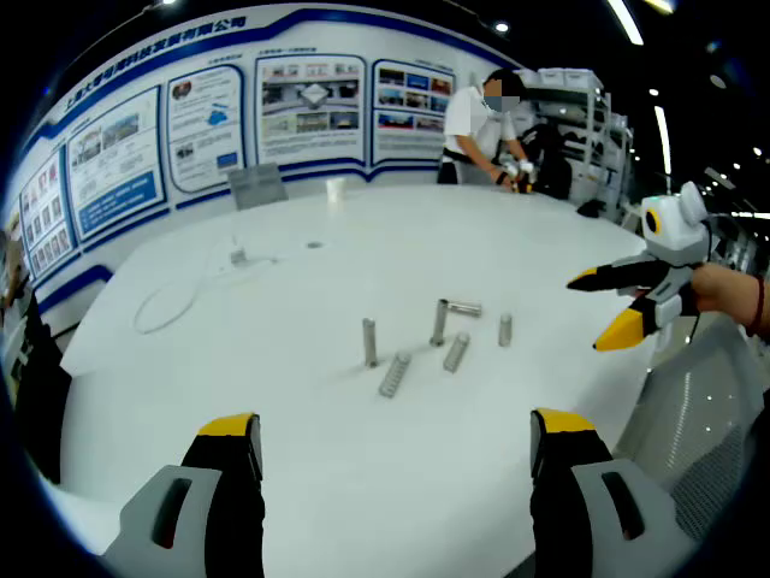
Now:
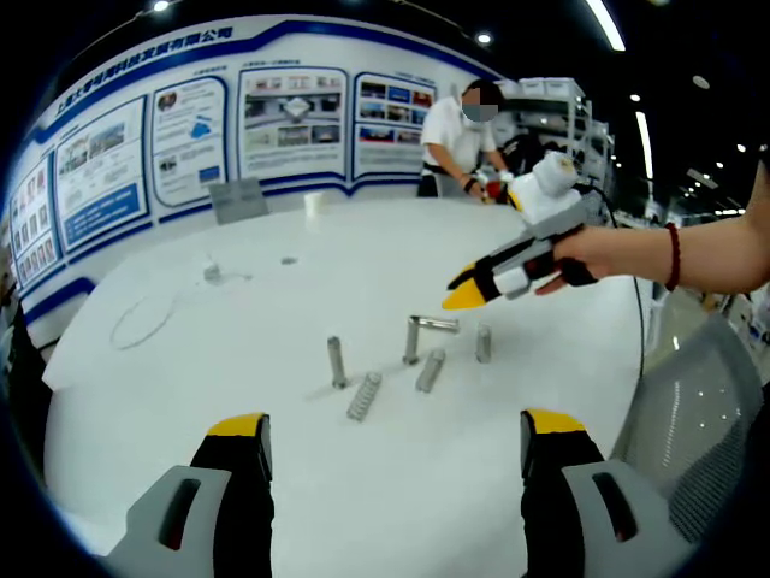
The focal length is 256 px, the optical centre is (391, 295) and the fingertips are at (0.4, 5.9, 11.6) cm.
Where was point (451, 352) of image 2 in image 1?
[475, 335]
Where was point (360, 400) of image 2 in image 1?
[391, 378]
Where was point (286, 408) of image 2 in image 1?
[317, 388]
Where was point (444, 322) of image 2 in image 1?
[468, 306]
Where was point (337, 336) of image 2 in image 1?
[369, 318]
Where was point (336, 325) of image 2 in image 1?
[364, 308]
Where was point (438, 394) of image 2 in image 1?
[463, 374]
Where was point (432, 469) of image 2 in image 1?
[457, 444]
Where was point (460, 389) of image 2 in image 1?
[484, 371]
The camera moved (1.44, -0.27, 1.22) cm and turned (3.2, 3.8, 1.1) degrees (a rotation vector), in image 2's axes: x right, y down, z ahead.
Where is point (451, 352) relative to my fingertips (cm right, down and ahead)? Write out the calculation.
In image 1: (475, 335)
Lens distortion: small
With the camera's turn undone = (475, 335) rotated by (-3.2, -3.8, -1.1) degrees = (458, 347)
Shift in x = 458 - 451 = 7 px, too small to triangulate
Estimated depth ≈ 29.1 cm
Right of the camera ≈ 7.1 cm
Down from the camera ≈ 6.7 cm
Offset = (right, down, depth) - fingertips = (7.1, 6.7, 29.1) - (0.4, 5.9, 11.6) = (6.7, 0.8, 17.5) cm
Between the fingers? no
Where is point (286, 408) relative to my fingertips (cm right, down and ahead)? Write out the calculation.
In image 1: (317, 388)
Lens distortion: too large to triangulate
Estimated depth ≈ 21.2 cm
Right of the camera ≈ -10.0 cm
Down from the camera ≈ 10.8 cm
Offset = (right, down, depth) - fingertips = (-10.0, 10.8, 21.2) - (0.4, 5.9, 11.6) = (-10.4, 4.9, 9.6) cm
Between the fingers? no
